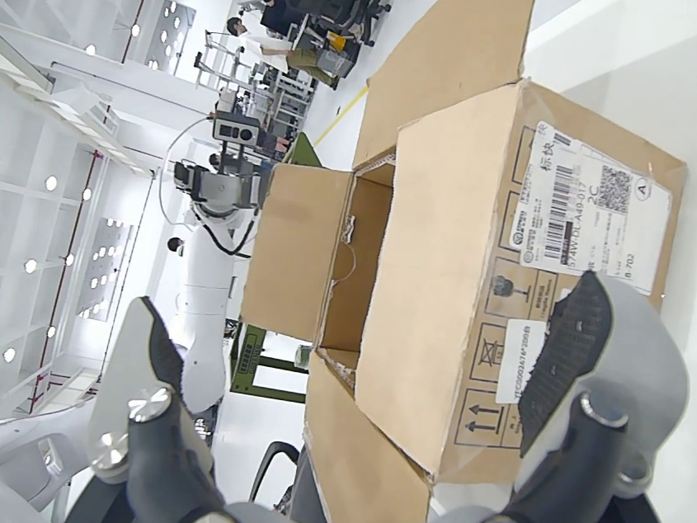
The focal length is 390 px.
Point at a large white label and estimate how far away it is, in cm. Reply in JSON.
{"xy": [586, 210], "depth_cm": 23.5}
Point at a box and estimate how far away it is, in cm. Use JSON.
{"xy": [407, 262], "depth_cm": 28.8}
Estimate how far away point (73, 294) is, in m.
6.476
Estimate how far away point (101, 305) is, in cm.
656.4
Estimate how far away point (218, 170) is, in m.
0.566
